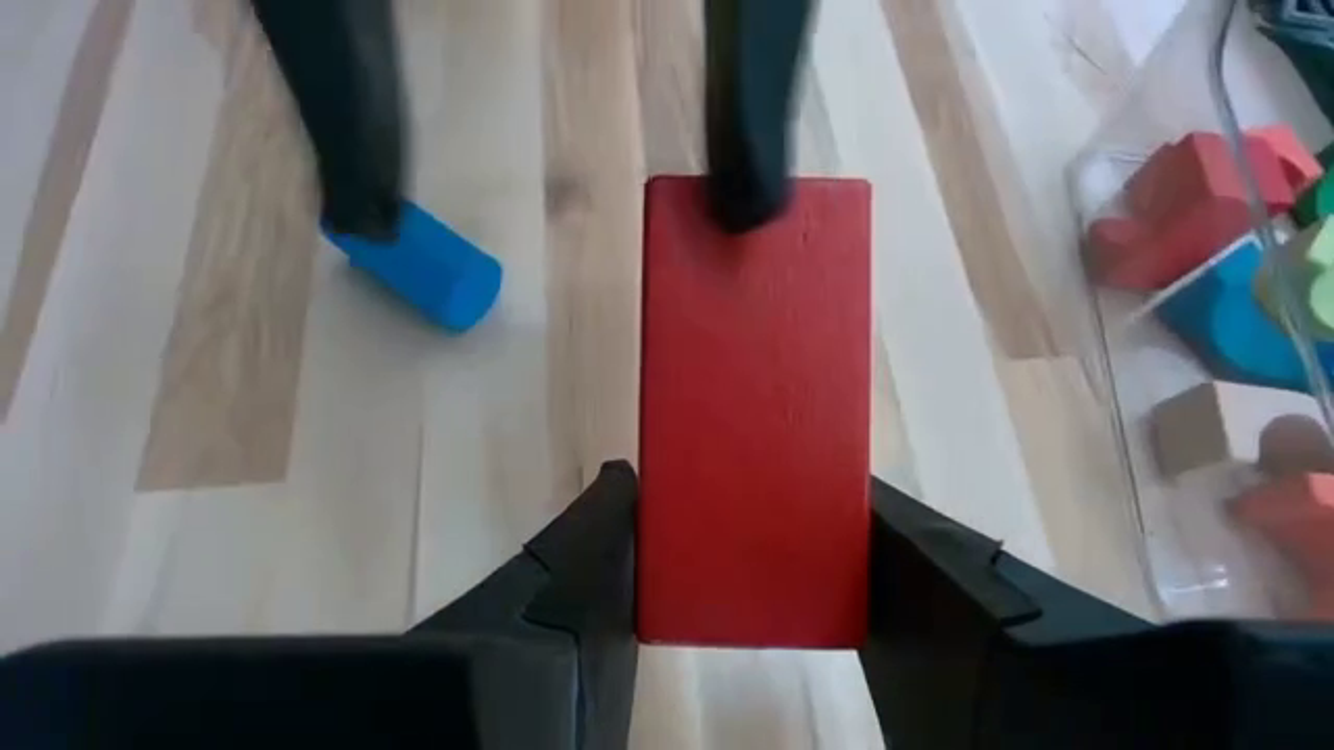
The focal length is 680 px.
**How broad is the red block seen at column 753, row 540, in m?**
0.029 metres.

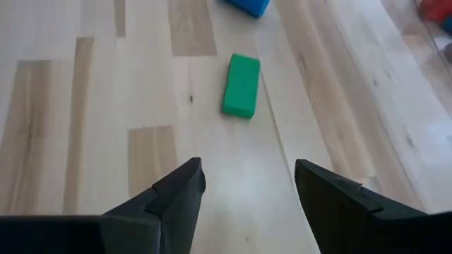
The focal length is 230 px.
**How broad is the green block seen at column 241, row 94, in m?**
0.028 metres.

